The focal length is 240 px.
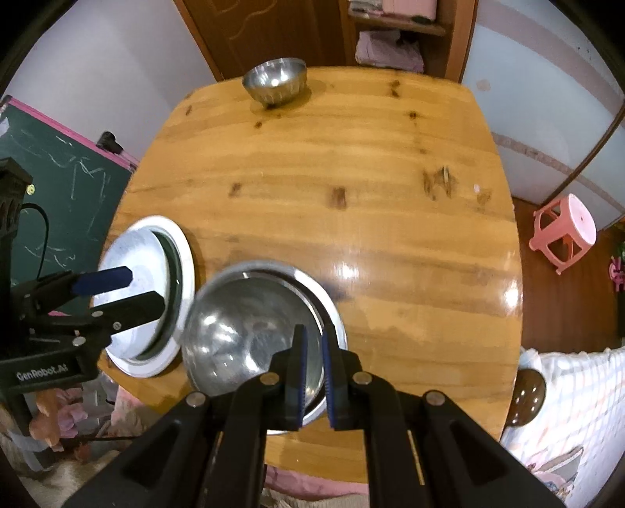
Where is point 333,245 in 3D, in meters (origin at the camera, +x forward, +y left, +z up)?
(0.251, -0.021, 0.025)

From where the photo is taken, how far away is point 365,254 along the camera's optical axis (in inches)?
9.58

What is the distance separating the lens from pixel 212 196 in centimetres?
29.9

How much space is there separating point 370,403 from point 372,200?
0.765 feet

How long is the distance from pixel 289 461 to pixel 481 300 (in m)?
0.268

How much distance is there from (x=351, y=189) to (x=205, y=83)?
4.977ft

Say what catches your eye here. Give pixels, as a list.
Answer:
- chalkboard (58,176)
- pink stool (562,231)

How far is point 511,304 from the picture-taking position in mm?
199

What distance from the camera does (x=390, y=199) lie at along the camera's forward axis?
0.841 ft

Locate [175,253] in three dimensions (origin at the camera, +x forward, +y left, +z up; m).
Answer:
(0.259, 0.169, 0.019)

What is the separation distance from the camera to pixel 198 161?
32.8cm

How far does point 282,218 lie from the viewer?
0.270m

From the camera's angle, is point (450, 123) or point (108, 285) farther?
point (450, 123)

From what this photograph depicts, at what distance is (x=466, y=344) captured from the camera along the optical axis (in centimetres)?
20.0

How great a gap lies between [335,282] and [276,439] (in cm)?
18.0

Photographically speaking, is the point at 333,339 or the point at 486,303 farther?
the point at 486,303

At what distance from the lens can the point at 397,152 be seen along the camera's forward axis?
273mm

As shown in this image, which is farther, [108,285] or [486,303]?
[486,303]
